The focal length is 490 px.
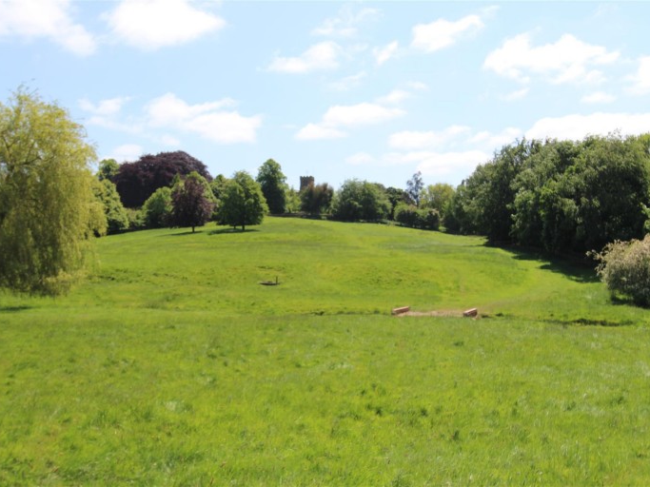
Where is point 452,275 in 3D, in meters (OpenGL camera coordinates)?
(12.82, -3.21, -49.72)

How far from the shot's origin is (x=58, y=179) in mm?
31206

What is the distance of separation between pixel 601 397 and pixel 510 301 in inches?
1013

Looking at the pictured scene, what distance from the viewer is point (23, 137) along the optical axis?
30.4 m

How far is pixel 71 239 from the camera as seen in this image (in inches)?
1277

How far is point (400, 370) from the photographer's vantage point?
1551 centimetres

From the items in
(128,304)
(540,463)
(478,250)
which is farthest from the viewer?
(478,250)

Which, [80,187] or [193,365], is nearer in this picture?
[193,365]

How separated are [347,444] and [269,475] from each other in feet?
6.63

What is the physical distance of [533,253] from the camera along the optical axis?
224ft

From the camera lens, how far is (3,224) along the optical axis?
29.6m

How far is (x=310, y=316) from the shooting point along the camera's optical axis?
2927cm

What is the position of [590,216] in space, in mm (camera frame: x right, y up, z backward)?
(29457, 3001, -55122)

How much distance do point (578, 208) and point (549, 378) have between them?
1862 inches

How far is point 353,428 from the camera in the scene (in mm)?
10659

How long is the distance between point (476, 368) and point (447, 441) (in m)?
6.03

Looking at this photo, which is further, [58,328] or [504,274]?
[504,274]

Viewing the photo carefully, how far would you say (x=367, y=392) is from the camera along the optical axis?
13.1 meters

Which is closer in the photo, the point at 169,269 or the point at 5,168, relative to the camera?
the point at 5,168

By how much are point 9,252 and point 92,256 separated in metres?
5.66

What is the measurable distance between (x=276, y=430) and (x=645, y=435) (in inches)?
305

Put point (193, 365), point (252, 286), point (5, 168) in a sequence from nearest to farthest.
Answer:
point (193, 365) → point (5, 168) → point (252, 286)

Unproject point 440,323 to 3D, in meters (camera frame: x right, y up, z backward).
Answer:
(5.99, -4.19, -25.73)
